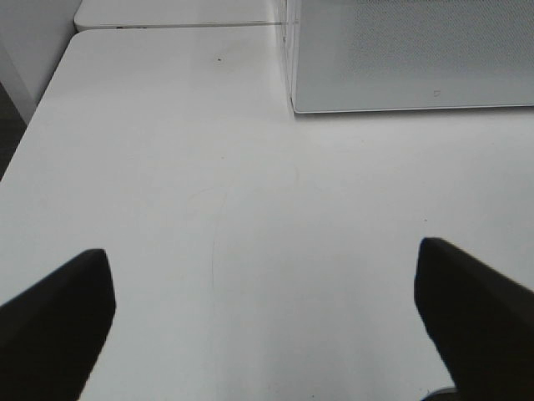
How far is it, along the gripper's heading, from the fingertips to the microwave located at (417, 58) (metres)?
0.39 m
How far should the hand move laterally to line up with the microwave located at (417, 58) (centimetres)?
right by 18 cm
